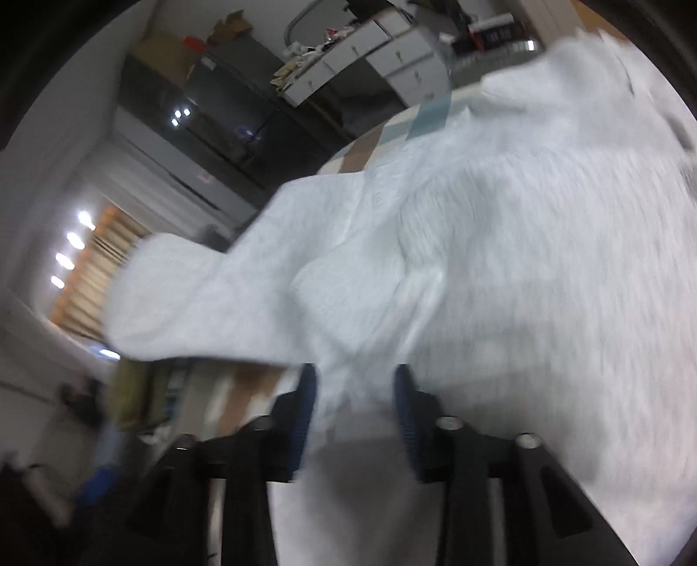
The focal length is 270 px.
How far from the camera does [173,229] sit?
2536 mm

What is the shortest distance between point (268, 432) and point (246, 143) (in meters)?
2.288

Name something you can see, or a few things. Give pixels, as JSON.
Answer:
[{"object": "grey fabric", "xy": [501, 262]}]

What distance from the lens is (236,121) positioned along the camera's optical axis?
1.549m

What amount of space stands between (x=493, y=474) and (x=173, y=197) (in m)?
3.484

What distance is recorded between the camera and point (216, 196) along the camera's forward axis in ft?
8.404

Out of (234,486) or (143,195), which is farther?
(143,195)

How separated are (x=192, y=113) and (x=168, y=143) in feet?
2.092

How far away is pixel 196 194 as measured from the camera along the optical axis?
256.3cm

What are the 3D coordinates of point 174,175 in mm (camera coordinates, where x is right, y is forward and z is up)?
(-2031, 2325, 1429)

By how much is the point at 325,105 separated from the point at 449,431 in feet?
6.363

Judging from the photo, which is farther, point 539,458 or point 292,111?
point 292,111

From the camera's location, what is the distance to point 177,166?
2184mm

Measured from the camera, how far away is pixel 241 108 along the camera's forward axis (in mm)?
1426

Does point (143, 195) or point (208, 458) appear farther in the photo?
point (143, 195)

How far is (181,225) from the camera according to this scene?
8.522 ft

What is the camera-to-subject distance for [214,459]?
6.3cm

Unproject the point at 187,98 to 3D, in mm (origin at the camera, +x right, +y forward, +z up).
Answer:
(-1300, 1356, 1595)
